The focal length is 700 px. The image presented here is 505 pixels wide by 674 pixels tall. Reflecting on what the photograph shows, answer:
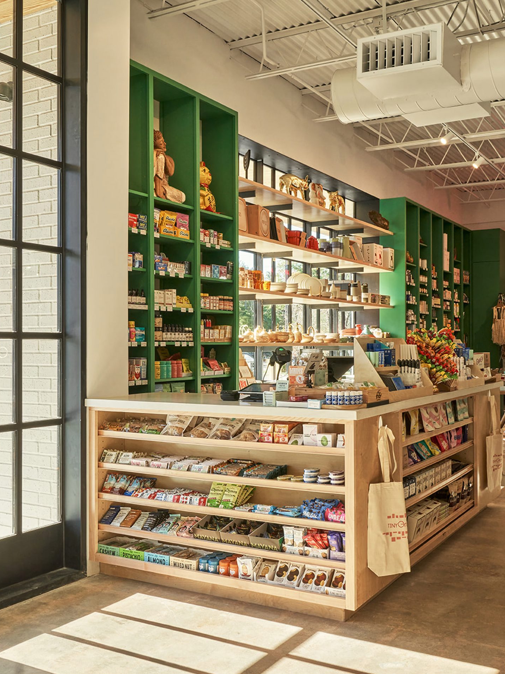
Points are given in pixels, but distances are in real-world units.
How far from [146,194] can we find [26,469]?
8.12 feet

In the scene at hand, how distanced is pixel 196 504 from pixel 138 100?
3486 mm

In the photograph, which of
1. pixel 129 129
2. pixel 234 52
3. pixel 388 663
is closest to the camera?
pixel 388 663

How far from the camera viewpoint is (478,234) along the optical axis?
1424 centimetres

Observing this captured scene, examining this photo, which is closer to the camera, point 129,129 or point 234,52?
point 129,129

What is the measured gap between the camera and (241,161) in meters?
8.75

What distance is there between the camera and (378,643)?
358cm

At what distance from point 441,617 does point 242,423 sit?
161 centimetres

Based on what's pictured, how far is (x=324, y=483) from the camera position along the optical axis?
3.99m

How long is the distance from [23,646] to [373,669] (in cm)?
173

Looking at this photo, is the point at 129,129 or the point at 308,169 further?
the point at 308,169

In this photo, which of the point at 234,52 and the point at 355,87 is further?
the point at 234,52

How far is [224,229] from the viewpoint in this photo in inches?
274

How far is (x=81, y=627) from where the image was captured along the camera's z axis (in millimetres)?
3792

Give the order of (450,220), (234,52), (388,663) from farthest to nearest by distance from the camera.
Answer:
(450,220) → (234,52) → (388,663)

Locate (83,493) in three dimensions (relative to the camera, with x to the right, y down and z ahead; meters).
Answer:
(-1.13, 1.04, 4.70)

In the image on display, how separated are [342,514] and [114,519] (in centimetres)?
166

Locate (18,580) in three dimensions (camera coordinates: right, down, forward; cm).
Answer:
(-144, 149, 435)

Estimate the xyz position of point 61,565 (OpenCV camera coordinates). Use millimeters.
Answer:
(-1265, 1512, 4686)

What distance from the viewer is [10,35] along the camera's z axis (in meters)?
4.38

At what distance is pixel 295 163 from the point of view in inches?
358

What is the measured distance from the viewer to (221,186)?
6982 millimetres

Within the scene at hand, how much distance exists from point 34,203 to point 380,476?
279cm
